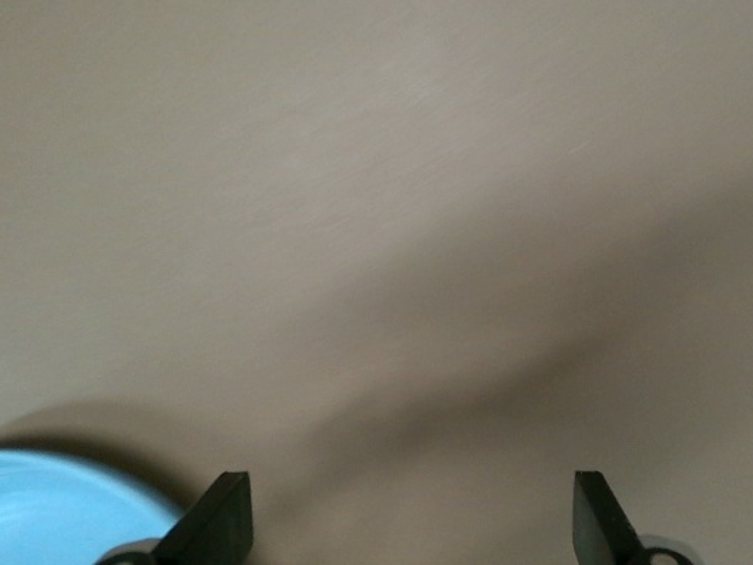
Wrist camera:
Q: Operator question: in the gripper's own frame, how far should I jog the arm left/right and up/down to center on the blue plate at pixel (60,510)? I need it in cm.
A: 16.2 left; 4.9 down
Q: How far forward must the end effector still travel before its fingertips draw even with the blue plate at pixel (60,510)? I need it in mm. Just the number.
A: 74
